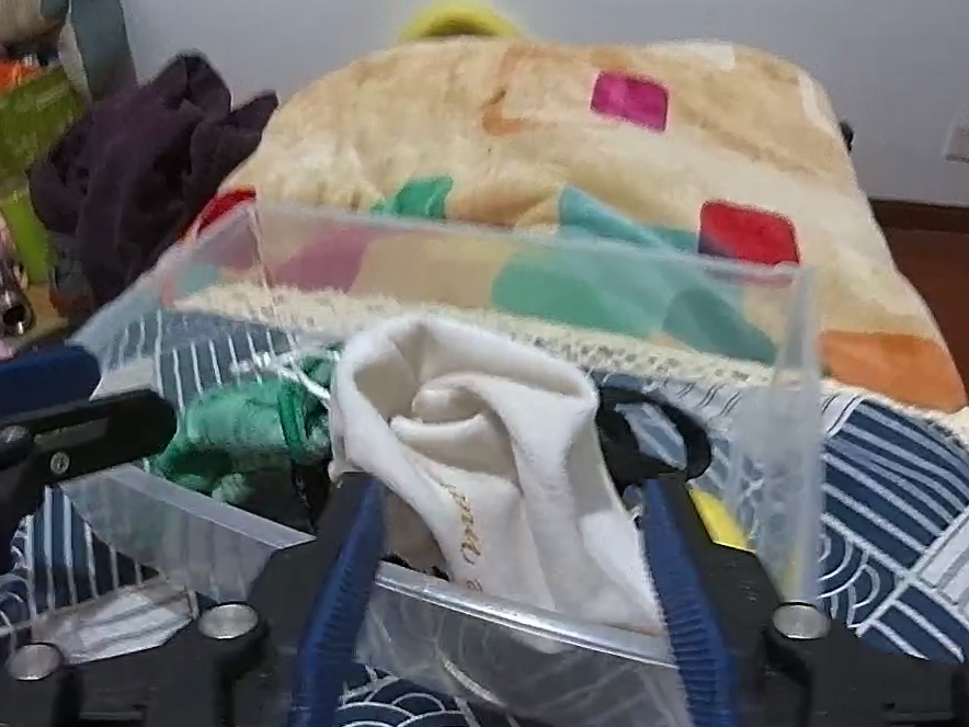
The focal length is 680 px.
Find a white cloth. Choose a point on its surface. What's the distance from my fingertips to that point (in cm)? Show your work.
Where the fingertips would meet: at (513, 518), depth ≈ 12.9 cm
White cloth: at (475, 426), depth ≈ 15.5 cm
Ahead = object depth - fingertip depth = 15.5 - 12.9 = 2.6 cm
Right of the fingertips ≈ -0.9 cm
Down from the fingertips ≈ -1.5 cm
Total distance = sqrt(ahead^2 + right^2 + down^2) = sqrt(2.6^2 + (-0.9)^2 + (-1.5)^2) = 3.1 cm
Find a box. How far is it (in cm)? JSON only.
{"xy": [529, 654], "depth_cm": 14.0}
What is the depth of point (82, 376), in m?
0.186
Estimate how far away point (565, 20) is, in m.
1.393
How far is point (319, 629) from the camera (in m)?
0.078
